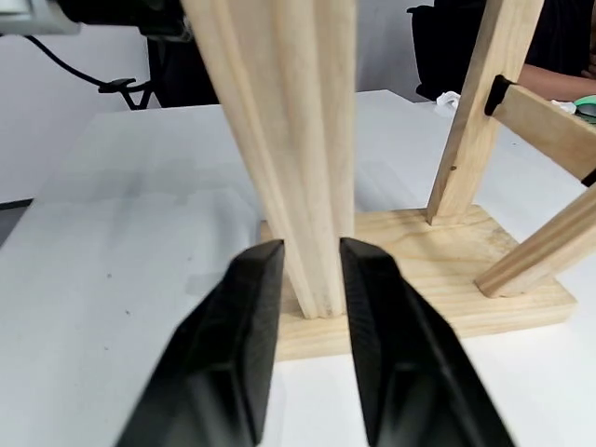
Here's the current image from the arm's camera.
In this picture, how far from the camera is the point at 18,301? Approximately 0.238 m.
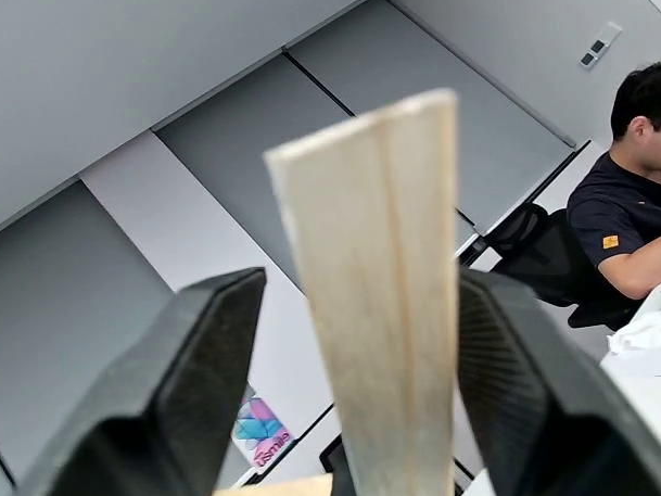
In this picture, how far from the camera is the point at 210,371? Approximately 0.066 m.
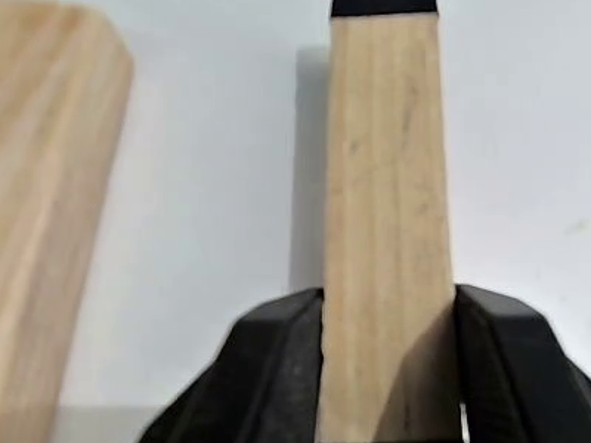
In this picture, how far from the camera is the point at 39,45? Approximately 0.132 m.
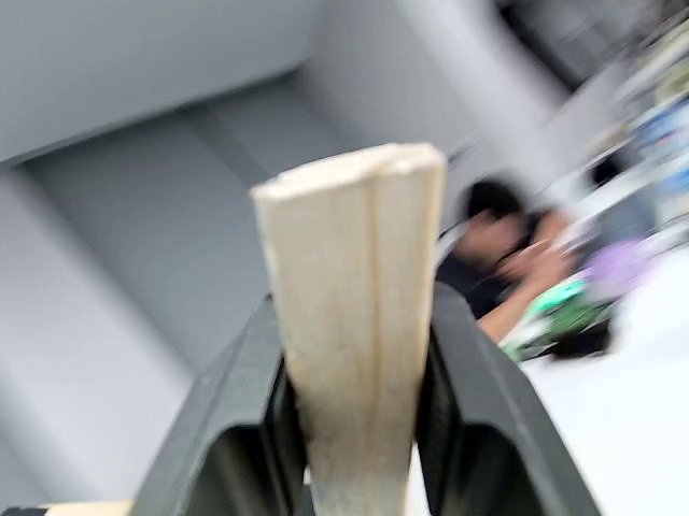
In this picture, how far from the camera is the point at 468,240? Approximately 1.089 m.
